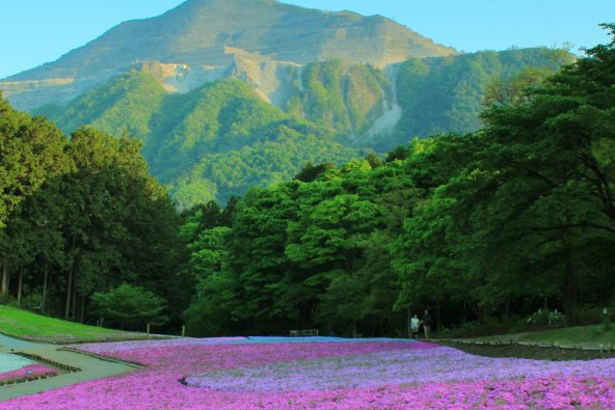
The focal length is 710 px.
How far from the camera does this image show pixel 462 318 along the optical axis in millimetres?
52084

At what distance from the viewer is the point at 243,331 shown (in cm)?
7478

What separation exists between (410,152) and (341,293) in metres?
25.8

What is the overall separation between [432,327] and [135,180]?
38687mm

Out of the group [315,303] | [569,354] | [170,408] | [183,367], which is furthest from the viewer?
[315,303]

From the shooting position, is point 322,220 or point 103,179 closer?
point 322,220

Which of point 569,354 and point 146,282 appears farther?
point 146,282

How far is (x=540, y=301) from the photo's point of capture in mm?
51798

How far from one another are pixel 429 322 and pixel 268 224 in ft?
68.8

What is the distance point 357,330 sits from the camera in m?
62.8

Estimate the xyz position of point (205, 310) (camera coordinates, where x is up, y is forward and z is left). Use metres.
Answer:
(-11.09, 72.60, 10.64)

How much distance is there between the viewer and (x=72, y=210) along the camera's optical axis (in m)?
68.8

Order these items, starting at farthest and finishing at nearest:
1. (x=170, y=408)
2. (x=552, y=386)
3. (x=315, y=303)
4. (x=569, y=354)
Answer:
(x=315, y=303)
(x=569, y=354)
(x=170, y=408)
(x=552, y=386)

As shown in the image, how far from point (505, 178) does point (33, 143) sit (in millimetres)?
52812

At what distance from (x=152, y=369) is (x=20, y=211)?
1830 inches

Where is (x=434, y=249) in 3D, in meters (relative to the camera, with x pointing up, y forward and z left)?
(-2.46, 37.93, -6.80)

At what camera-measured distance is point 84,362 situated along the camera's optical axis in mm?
26872

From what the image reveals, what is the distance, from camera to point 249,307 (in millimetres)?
68372

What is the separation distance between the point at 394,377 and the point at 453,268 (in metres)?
21.4

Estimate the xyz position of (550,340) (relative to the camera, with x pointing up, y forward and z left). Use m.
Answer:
(-4.70, 24.04, -8.31)

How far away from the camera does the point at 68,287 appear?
7042 cm

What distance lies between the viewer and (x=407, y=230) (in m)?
42.8

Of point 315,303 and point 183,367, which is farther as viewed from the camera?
point 315,303
